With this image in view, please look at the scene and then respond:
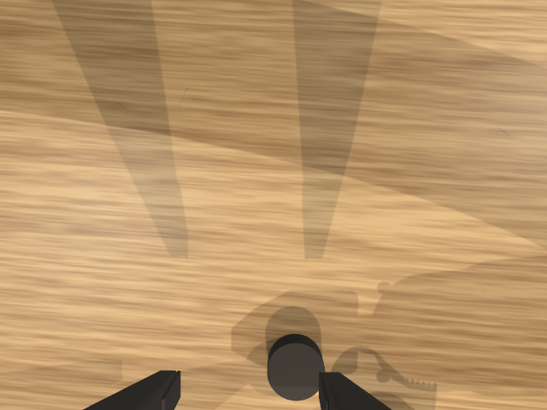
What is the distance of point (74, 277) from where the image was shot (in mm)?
167

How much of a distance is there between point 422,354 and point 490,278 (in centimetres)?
4.3

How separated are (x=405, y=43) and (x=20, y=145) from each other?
0.556ft

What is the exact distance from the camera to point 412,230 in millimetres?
163

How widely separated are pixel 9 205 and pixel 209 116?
0.09m

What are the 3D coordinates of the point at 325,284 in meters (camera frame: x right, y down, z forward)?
(0.022, 0.034, 0.164)

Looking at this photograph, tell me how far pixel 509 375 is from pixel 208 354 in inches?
5.01

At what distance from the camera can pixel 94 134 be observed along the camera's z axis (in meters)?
0.17

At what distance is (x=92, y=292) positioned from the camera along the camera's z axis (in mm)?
166

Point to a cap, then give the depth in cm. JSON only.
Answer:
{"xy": [295, 367], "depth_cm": 15.4}

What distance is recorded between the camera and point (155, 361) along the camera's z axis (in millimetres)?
166

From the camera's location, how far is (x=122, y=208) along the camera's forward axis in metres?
0.17

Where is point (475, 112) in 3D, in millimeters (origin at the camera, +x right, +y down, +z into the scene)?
(84, -39, 162)

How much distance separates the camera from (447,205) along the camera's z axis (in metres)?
0.16

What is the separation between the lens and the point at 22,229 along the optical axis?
0.17m
